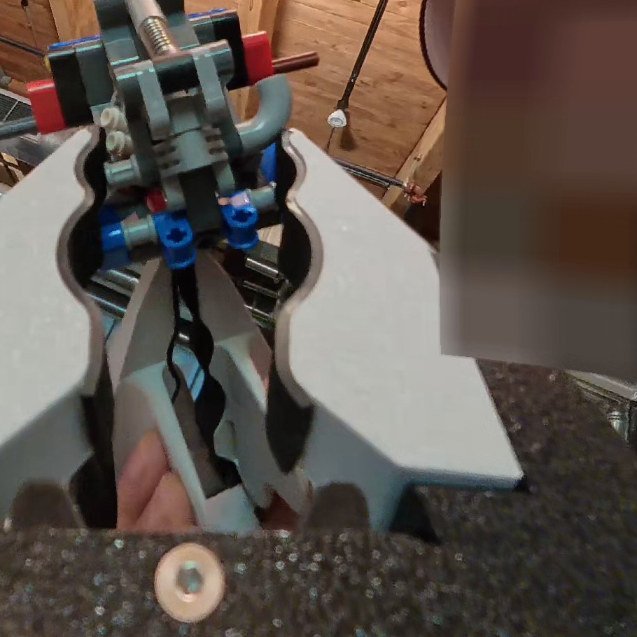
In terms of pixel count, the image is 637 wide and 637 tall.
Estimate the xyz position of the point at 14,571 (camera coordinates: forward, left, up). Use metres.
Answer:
(0.052, 0.028, -0.022)

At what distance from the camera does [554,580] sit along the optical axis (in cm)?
6.7

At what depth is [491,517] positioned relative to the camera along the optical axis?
0.070m

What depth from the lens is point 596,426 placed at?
81 mm

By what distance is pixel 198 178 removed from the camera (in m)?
0.128

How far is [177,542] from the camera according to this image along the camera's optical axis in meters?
0.057

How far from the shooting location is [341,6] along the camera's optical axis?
294.3 centimetres

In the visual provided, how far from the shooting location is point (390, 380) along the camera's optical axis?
0.264 feet

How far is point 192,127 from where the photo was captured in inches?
4.63

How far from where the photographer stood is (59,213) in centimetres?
9.4
